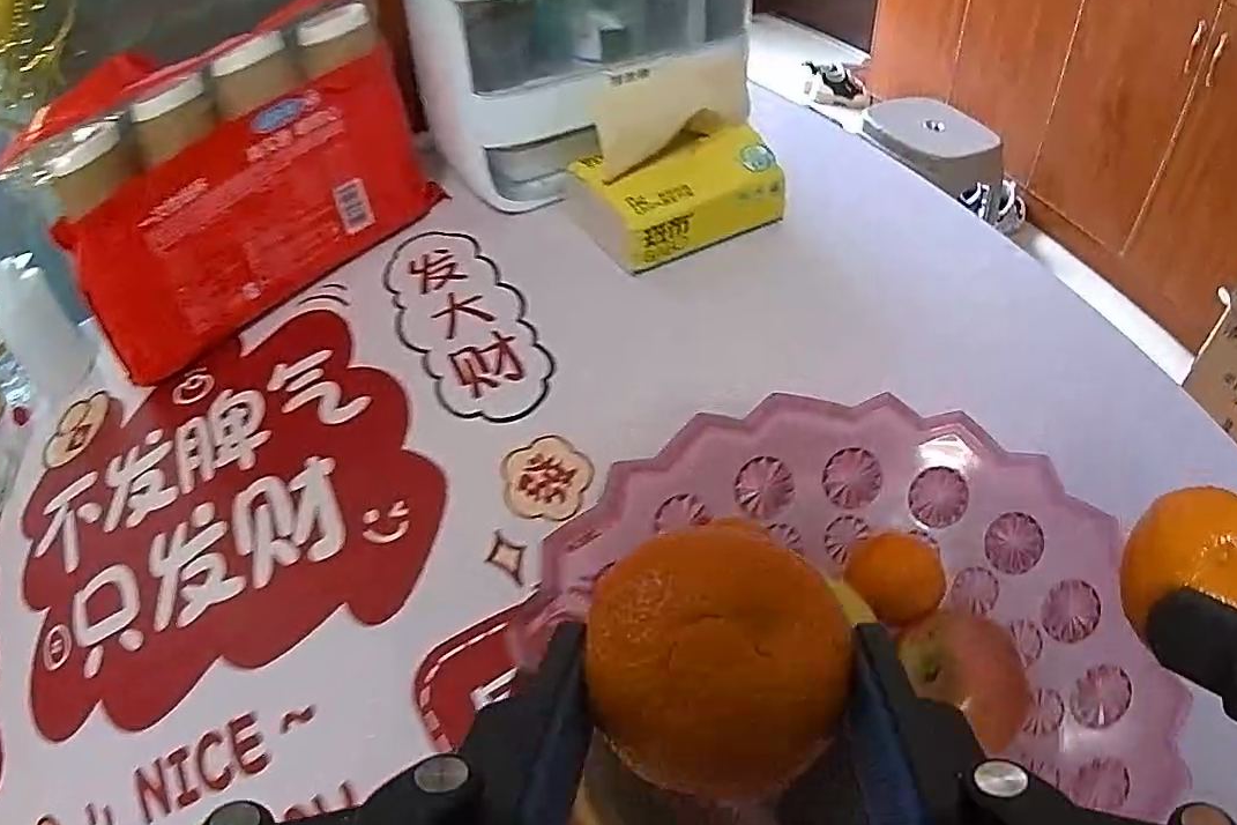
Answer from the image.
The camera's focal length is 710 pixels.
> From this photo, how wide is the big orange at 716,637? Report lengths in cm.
3.9 cm
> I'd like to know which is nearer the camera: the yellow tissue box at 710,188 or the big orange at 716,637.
the big orange
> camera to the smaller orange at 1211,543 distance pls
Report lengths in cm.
11.5 cm
